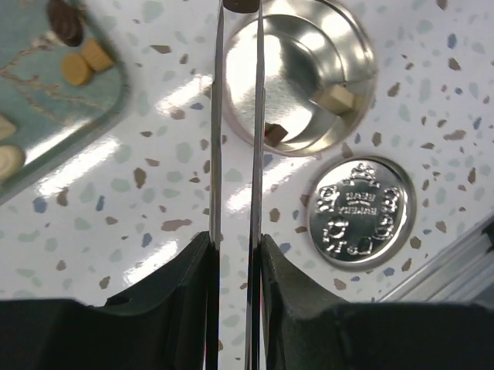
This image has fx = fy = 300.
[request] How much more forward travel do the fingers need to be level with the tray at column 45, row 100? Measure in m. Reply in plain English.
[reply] Along the tool axis, the tray at column 45, row 100 sits beyond the tool tip by 0.154 metres.
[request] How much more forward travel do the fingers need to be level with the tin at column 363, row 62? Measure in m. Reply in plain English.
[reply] Along the tool axis, the tin at column 363, row 62 sits beyond the tool tip by 0.183 metres.
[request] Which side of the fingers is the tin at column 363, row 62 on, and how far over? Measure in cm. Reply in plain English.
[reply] The lateral move that lines the hand up with the tin at column 363, row 62 is 11.1 centimetres to the right.
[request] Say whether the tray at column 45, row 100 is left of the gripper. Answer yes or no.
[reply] yes
